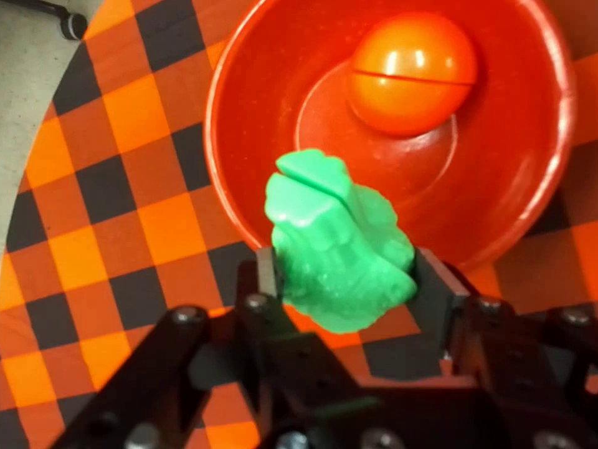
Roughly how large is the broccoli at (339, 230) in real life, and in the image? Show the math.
Actual size: about 5.9 cm
Edges: (325, 154), (358, 330)
Apparent size = sqrt((358 - 325)^2 + (330 - 154)^2) = 179 px
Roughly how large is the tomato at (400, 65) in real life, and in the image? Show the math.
Actual size: about 5.5 cm
Edges: (368, 35), (452, 113)
Apparent size = sqrt((452 - 368)^2 + (113 - 35)^2) = 115 px
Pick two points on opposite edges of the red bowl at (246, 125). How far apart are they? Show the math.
Actual size: about 16.4 cm
Edges: (204, 133), (573, 133)
Apparent size = 573 - 204 = 369 px
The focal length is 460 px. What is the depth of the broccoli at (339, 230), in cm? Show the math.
Distance = focal length * actual size / apparent size = 460 * 5.9 / 179 = 15.2 cm
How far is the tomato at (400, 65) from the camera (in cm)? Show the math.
Distance = focal length * actual size / apparent size = 460 * 5.5 / 115 = 22.0 cm
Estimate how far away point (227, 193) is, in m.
0.234
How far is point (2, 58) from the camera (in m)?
1.170
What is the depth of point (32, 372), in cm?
36.6
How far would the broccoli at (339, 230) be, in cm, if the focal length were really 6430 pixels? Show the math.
Distance = focal length * actual size / apparent size = 6430 * 5.9 / 179 = 211.9 cm
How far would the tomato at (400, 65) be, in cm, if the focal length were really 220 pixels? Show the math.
Distance = focal length * actual size / apparent size = 220 * 5.5 / 115 = 10.5 cm
